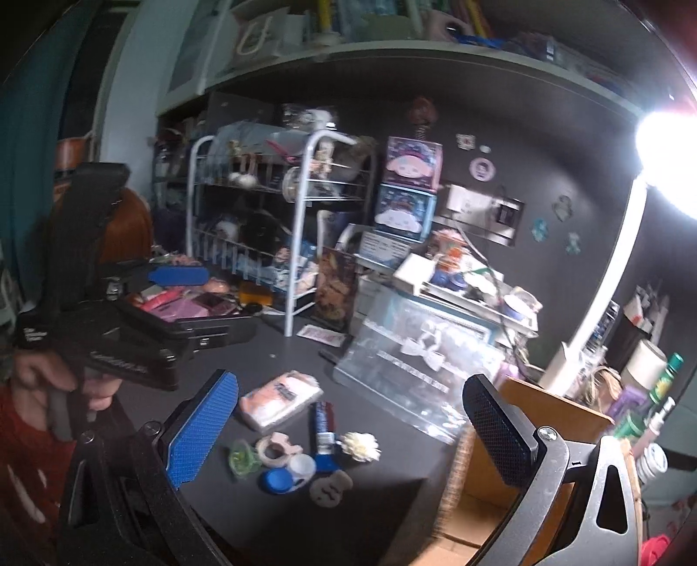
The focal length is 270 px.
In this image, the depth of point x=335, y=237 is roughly 54.3 centimetres.
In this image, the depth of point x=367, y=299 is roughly 48.9 centimetres.
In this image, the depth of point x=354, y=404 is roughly 37.1 centimetres.
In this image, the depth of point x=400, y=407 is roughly 36.6 centimetres.
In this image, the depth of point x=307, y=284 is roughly 51.4 centimetres.
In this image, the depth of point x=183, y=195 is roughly 64.1 centimetres.
